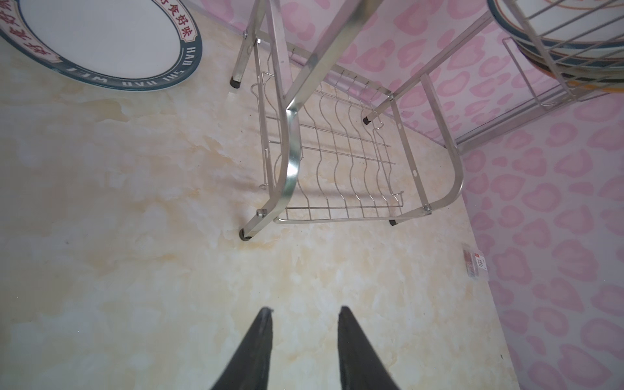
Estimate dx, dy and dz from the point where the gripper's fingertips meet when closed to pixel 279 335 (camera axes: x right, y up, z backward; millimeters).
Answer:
(-29, -108, -170)

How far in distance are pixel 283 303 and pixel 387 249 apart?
0.233 metres

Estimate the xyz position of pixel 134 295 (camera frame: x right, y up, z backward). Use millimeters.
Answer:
(-161, -90, -207)

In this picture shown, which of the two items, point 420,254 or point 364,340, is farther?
point 420,254

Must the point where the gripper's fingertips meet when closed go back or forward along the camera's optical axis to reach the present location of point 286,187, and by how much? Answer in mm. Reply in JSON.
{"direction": "forward", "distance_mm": 83}

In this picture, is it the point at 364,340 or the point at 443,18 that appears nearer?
the point at 364,340

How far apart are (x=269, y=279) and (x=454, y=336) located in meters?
0.419

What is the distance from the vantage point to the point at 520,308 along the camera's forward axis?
0.575 meters

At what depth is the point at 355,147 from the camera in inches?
18.42

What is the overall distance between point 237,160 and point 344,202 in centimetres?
19.7

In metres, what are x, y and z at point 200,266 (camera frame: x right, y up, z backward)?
(-0.115, -0.075, -0.244)

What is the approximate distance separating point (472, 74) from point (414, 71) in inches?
5.83

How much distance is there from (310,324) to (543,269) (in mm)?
657

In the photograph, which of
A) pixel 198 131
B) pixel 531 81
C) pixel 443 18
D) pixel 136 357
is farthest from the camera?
pixel 531 81

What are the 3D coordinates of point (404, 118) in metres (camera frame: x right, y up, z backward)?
(0.302, 0.215, -0.654)

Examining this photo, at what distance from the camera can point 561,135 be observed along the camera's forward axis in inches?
22.15

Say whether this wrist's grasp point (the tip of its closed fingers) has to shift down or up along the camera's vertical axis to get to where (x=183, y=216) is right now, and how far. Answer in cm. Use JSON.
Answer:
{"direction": "up", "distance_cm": 2.8}

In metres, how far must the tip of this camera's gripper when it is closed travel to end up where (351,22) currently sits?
0.145

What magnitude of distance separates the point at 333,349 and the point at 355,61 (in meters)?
0.518

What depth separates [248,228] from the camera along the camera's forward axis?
10.02 inches

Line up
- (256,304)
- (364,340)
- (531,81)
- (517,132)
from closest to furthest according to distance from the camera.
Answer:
(364,340), (256,304), (531,81), (517,132)

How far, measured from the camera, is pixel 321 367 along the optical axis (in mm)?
279

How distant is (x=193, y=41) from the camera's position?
0.312 m

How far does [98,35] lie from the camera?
10.25 inches

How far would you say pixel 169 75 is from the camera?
0.281 m

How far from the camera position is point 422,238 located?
0.490 meters
